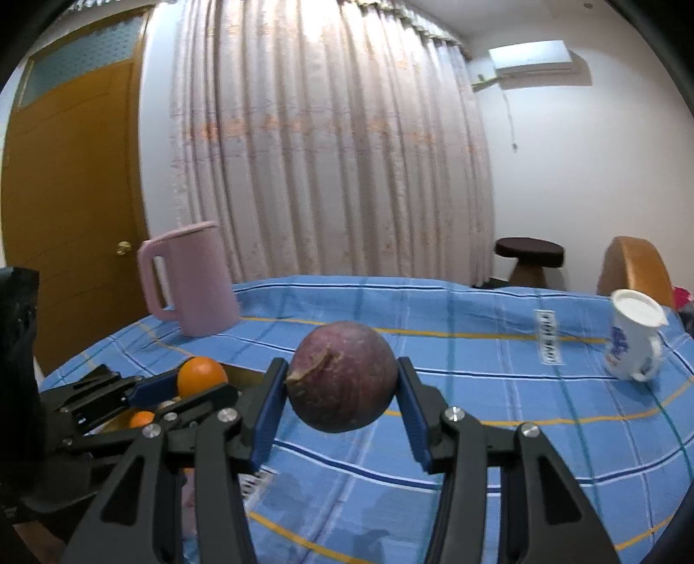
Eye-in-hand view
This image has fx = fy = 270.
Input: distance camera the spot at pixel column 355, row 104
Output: 4.0 ft
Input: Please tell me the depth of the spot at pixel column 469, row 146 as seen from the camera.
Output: 5.9 ft
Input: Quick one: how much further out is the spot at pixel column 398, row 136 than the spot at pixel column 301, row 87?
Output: 1.1 ft
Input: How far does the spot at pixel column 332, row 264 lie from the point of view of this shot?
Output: 4.6 ft
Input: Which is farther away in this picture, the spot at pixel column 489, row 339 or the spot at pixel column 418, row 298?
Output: the spot at pixel column 418, row 298
